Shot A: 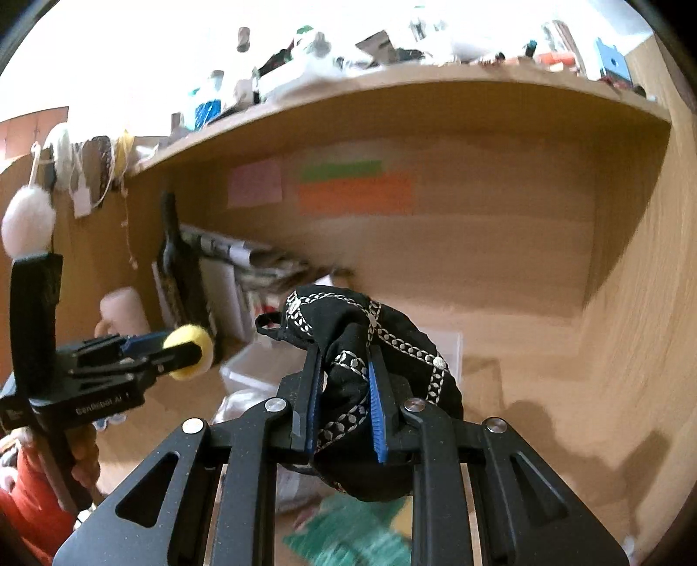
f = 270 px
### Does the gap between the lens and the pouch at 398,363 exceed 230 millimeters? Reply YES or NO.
NO

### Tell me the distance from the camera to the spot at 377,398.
84 millimeters

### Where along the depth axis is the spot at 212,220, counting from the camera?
566 millimeters

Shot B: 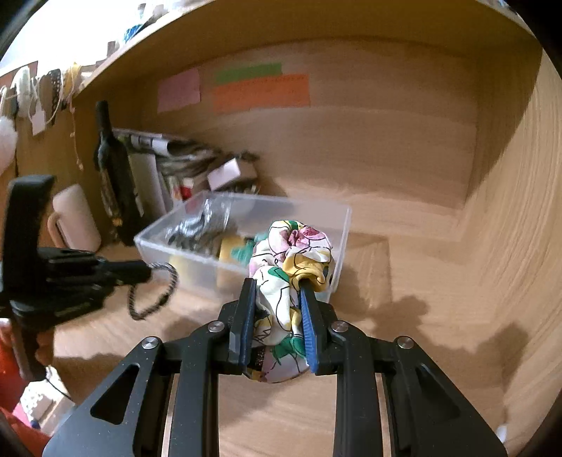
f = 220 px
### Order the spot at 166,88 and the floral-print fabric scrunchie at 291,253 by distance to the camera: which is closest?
The floral-print fabric scrunchie at 291,253

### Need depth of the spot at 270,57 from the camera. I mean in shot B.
301 millimeters

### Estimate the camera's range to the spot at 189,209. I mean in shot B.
341 millimeters

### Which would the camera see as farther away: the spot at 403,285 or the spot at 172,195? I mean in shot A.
The spot at 403,285

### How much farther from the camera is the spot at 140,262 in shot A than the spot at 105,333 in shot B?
208 millimeters

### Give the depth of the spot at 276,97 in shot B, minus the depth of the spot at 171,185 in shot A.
-106 millimeters

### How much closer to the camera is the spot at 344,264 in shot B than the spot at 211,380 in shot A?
79 millimeters

